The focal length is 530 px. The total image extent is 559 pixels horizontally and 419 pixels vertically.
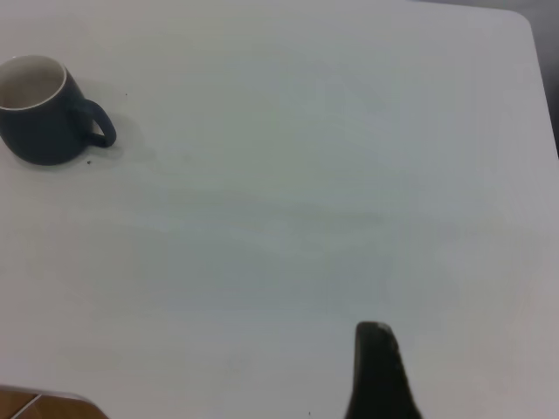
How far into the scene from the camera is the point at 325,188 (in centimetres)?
54.5

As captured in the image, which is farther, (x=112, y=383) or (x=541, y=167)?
(x=541, y=167)

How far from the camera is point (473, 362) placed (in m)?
0.46

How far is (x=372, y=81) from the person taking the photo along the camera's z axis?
24.46 inches

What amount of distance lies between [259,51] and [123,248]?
0.29 meters

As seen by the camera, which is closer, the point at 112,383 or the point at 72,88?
the point at 112,383

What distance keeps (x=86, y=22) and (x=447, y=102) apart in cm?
44.9

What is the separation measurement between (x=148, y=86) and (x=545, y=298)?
46.7 centimetres

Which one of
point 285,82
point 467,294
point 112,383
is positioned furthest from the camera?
point 285,82

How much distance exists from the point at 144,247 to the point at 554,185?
1.368 ft

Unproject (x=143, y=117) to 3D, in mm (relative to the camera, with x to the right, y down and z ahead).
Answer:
(-145, -107, 592)

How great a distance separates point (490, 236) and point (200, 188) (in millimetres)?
290

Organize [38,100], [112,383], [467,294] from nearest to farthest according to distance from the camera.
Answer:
1. [112,383]
2. [467,294]
3. [38,100]

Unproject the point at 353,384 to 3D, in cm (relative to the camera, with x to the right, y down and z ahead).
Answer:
(6.5, 14.3, 44.6)

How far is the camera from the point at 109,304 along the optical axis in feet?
1.58

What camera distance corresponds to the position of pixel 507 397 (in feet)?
1.45

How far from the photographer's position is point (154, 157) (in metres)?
0.56

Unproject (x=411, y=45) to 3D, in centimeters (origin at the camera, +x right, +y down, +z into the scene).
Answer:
(16.7, -20.5, 65.2)

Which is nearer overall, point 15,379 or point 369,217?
point 15,379

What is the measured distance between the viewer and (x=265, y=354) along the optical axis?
0.46 m

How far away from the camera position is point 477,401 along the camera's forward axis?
440 mm

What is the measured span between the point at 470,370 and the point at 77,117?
432mm

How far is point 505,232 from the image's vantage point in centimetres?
52.1
